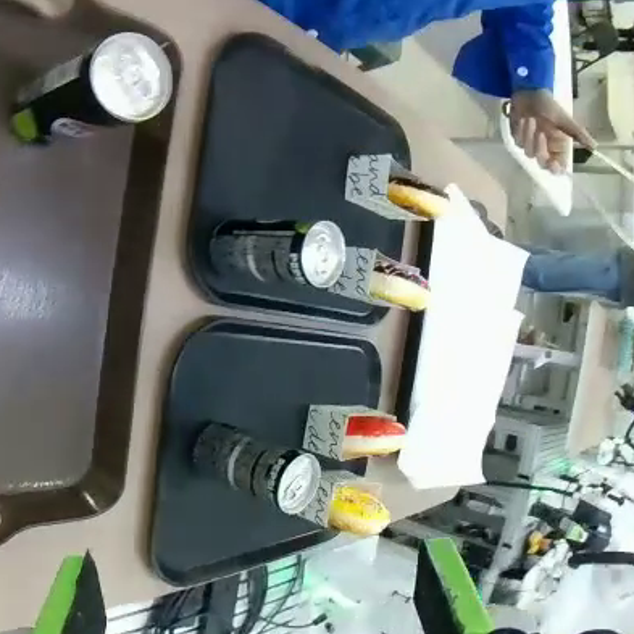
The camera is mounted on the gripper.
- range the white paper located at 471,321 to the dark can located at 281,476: 51.1 cm
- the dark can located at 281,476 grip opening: 4.2 cm
